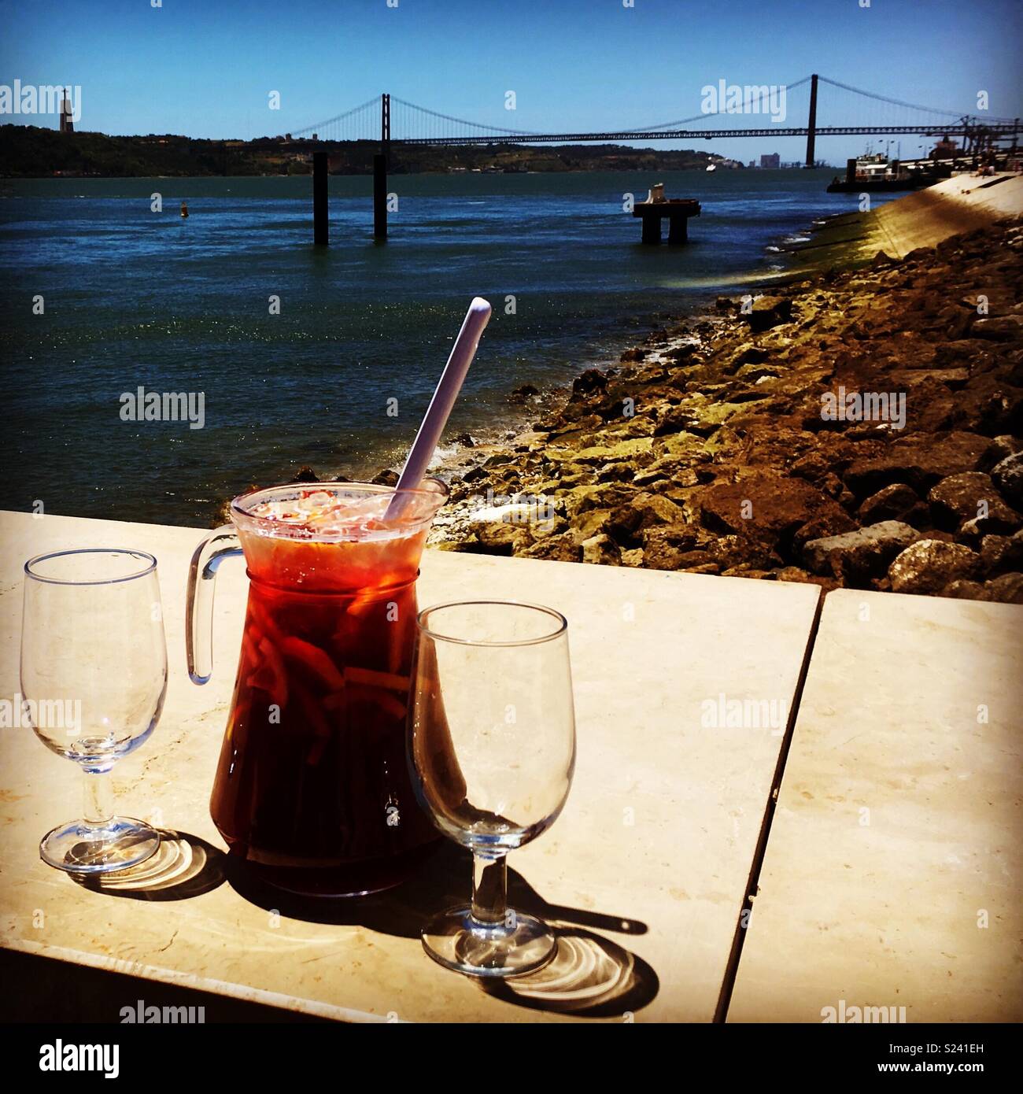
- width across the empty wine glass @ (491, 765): 7.4 cm.
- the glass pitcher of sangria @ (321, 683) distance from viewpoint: 89.3 cm.
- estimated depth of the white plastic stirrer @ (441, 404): 85.5 cm.
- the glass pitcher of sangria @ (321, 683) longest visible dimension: 20.6 cm.
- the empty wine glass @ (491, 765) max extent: 17.2 cm.
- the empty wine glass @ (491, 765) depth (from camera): 81.5 cm.
